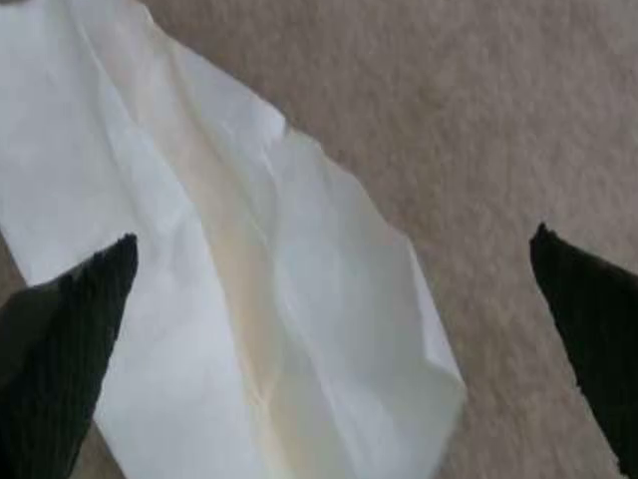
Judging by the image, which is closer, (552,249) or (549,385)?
(552,249)

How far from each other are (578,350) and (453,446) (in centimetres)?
10.7

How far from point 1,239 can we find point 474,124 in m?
0.233

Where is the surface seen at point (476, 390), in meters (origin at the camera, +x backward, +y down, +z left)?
(-0.215, 0.050, -0.069)

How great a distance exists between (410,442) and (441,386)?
2.3cm

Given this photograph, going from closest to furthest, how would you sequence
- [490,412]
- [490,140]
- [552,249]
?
[552,249] < [490,412] < [490,140]

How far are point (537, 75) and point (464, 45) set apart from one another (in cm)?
5.1

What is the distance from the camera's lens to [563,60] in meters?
0.319

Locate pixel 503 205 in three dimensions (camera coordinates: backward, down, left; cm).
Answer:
(-25.9, -1.4, -9.7)

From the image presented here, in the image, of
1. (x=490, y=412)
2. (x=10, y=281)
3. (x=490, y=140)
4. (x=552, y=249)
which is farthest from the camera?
(x=490, y=140)

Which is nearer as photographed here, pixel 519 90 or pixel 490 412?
pixel 490 412

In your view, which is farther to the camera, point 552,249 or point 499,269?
point 499,269

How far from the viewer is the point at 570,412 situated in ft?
0.739

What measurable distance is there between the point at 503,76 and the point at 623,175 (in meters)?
0.083

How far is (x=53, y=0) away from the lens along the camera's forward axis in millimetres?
195

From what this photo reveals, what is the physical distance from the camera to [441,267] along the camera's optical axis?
233 mm

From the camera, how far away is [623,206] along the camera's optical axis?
0.285m

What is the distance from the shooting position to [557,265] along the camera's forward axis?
0.366 ft

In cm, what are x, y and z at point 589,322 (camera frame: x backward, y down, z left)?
(-10.1, 1.3, -5.5)

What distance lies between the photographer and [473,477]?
20.0cm

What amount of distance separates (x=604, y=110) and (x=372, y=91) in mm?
160

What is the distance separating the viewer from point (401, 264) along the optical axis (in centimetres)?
21.2

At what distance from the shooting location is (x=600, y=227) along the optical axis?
27.4cm
